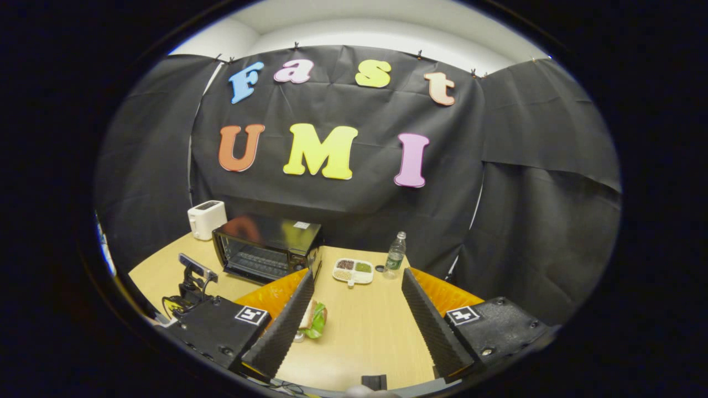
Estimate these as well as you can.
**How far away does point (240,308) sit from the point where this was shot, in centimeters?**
6.2 centimeters

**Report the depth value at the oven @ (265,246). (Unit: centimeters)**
45.4 centimeters

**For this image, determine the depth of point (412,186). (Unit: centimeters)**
87.1 centimeters

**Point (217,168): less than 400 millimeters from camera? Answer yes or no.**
No

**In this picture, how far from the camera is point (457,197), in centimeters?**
87.2 centimeters

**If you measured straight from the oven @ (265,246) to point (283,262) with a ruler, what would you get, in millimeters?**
202 millimeters

